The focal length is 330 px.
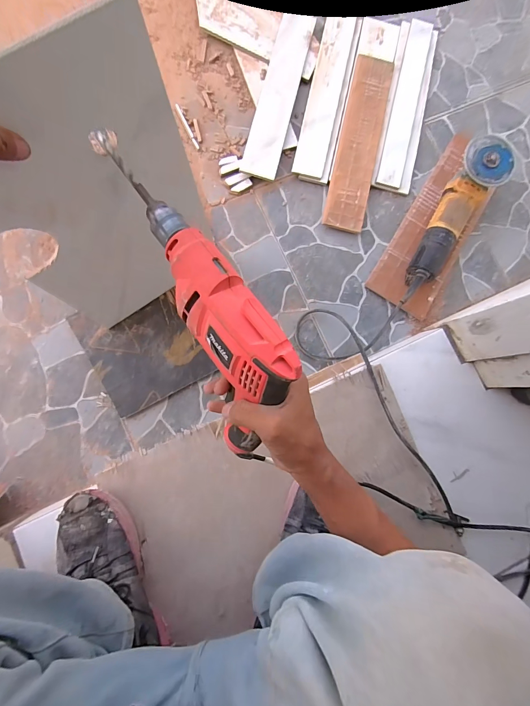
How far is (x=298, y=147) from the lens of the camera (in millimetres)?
669

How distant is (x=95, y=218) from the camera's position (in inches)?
15.71

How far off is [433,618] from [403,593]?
1.7 centimetres

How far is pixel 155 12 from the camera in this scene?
2.271ft

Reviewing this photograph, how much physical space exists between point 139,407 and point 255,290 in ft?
1.008

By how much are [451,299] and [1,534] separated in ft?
2.850

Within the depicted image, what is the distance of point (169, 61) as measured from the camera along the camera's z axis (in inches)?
26.85

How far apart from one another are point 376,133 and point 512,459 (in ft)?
2.198

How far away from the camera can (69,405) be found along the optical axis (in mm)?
602

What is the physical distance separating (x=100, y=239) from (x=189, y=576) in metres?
0.504

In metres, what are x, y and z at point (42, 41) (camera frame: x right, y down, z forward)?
(-0.163, -0.228, 0.244)

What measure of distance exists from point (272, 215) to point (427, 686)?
2.214ft

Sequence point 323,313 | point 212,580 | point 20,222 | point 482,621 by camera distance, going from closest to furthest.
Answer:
point 482,621 < point 20,222 < point 212,580 < point 323,313

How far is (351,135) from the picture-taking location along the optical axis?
26.85 inches

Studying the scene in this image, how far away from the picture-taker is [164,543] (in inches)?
19.92

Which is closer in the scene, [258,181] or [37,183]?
[37,183]

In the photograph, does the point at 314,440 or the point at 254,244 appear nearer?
the point at 314,440

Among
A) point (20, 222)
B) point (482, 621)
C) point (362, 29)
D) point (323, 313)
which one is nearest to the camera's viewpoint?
point (482, 621)

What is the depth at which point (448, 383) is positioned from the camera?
567 mm

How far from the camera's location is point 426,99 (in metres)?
0.714

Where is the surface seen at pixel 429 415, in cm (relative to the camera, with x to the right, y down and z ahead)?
(27.6, 10.6, 55.8)

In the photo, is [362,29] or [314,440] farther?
[362,29]

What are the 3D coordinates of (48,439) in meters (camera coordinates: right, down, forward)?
(-0.389, 0.156, 0.599)
